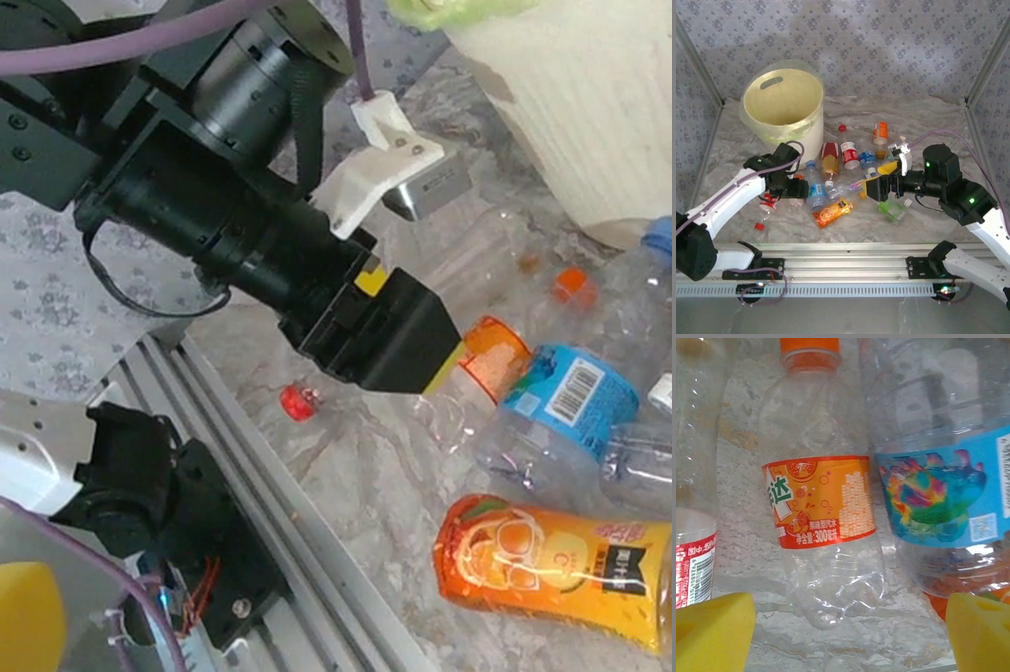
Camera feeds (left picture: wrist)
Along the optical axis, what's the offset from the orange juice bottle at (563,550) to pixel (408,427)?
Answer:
Around 7.1 inches
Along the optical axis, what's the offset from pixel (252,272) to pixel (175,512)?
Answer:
Around 7.4 inches
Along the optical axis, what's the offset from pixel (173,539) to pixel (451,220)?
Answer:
Around 3.7 inches
